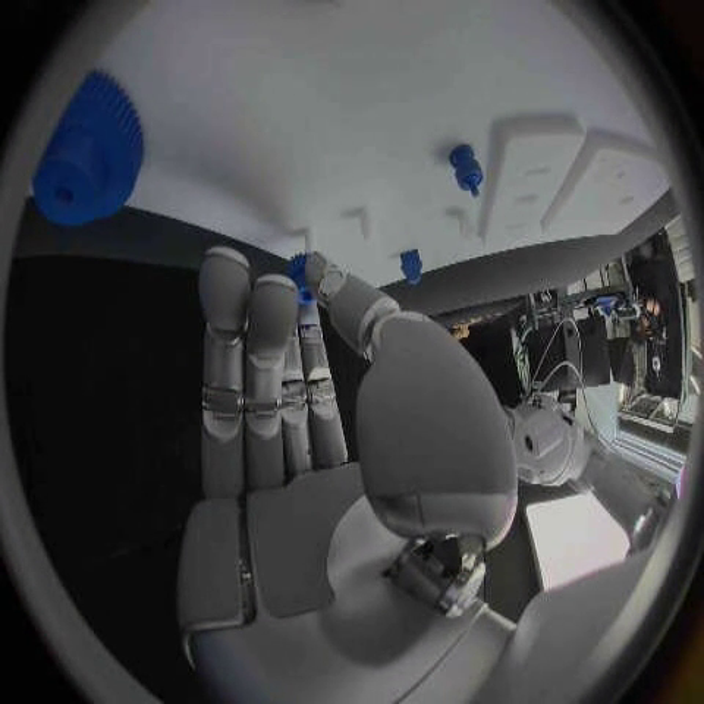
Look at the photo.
**How far back from the lens is the surface at (182, 241)?
1: 1 inch
2: 4 inches
3: 2 inches**
2

**Does the camera see the surface at (255, 245) from a shorter distance than the surface at (458, 236)?
1: Yes
2: No**
1

**What's the camera depth reading for the surface at (336, 248)?
1: 4 inches
2: 3 inches
3: 6 inches**
3

**Which is farther out, the surface at (399, 176) or the surface at (404, 235)?
1: the surface at (399, 176)
2: the surface at (404, 235)**
2

**What distance is the surface at (236, 220) from the camera at?
1: 4 inches
2: 7 inches
3: 14 inches
4: 26 inches**
1

**If I drew a straight line from the surface at (236, 220) to the surface at (255, 245), how long would it be? Roughly is fine.**
1 inch

**How far is the surface at (182, 241) away from the surface at (458, 236)?
1: 19 inches
2: 41 inches
3: 9 inches**
3

